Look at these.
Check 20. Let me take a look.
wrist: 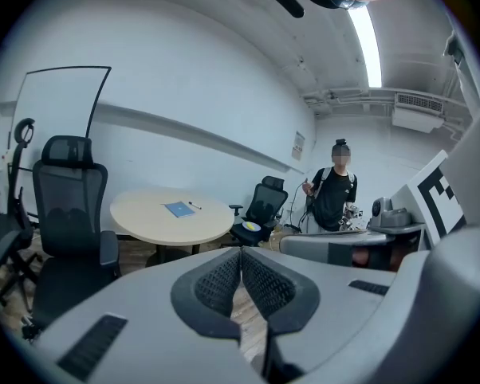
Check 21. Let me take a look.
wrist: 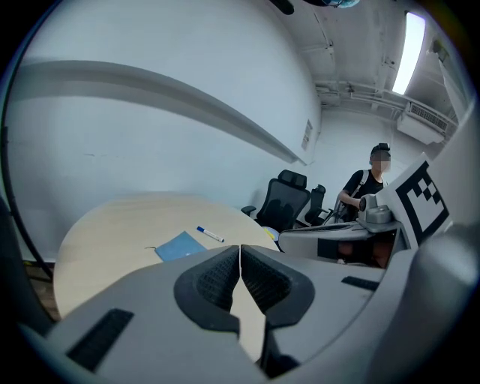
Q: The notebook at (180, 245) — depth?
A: 0.41m
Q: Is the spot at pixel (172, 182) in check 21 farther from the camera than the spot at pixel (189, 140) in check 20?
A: No
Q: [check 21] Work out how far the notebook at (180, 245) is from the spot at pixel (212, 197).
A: 0.81m
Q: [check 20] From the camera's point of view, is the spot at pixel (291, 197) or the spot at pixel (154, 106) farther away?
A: The spot at pixel (291, 197)
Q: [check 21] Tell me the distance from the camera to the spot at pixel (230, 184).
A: 1.33m
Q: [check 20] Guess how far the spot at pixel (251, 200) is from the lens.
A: 2.35m
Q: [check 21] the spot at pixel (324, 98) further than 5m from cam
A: No
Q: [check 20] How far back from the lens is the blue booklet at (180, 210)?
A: 0.87m
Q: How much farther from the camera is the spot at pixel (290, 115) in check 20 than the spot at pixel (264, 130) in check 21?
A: 1.02m
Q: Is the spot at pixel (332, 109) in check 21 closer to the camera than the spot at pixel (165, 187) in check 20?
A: No
